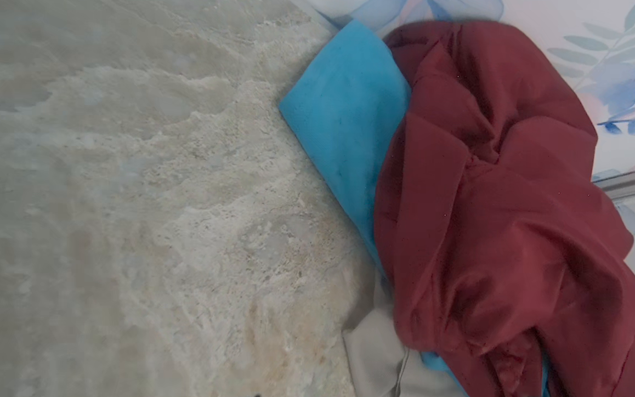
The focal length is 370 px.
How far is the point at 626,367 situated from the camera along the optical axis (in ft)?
0.66

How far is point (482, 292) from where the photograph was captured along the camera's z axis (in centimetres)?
18.5

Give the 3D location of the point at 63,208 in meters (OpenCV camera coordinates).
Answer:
(-0.099, 0.004, 0.172)

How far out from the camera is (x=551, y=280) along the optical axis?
0.634ft

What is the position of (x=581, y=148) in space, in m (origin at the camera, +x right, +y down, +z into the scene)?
(0.267, -0.048, 0.329)

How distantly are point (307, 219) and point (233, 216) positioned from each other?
5.0cm

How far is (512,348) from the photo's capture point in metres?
0.22

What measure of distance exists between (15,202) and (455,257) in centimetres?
19.2

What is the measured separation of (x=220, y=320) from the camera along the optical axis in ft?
0.65

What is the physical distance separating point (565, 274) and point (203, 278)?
203mm

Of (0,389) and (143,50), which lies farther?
(143,50)

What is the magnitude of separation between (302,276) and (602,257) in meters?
0.18

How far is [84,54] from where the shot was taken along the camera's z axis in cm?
19.0

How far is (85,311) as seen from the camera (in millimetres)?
168

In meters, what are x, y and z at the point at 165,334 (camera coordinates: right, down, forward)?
(-0.066, 0.057, 0.182)

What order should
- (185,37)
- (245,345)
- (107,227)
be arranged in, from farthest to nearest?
(185,37), (245,345), (107,227)

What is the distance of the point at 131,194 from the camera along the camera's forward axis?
0.19 meters

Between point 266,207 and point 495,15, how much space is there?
0.26 metres

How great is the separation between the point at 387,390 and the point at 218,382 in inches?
4.37

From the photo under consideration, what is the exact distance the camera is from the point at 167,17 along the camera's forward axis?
0.716 feet

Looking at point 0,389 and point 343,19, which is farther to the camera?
point 343,19

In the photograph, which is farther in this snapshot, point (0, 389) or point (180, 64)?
point (180, 64)

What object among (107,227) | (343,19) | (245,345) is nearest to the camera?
(107,227)
